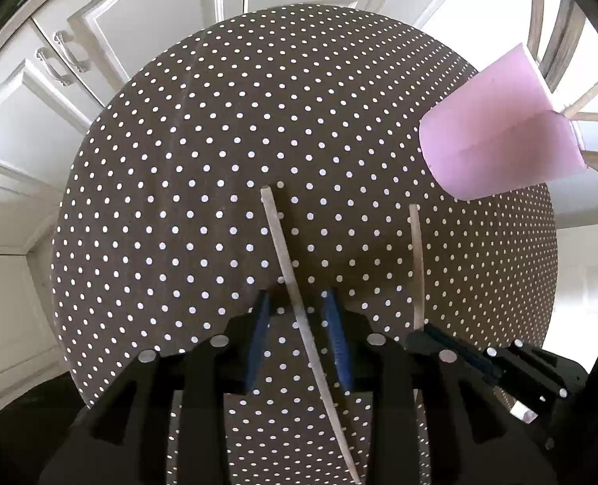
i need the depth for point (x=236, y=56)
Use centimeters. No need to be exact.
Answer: I'd say 10 centimeters.
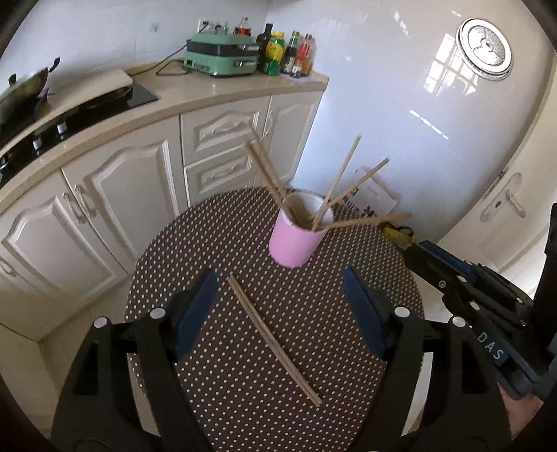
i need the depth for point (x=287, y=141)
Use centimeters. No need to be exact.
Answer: I'd say 112 centimeters.
